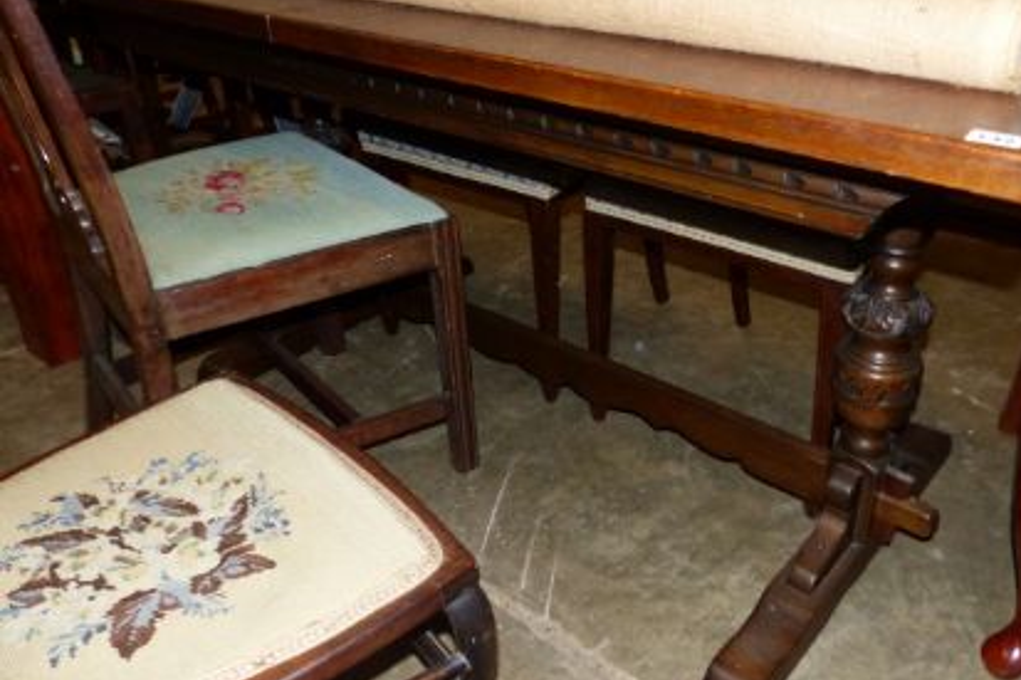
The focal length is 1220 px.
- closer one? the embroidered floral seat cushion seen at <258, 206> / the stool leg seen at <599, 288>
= embroidered floral seat cushion
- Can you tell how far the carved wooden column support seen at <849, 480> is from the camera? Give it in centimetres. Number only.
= 168.2
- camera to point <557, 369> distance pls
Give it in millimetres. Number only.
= 2045
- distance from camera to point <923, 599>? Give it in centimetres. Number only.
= 173.9
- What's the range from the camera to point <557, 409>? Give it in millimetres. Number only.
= 2170
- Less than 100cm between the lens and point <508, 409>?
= no
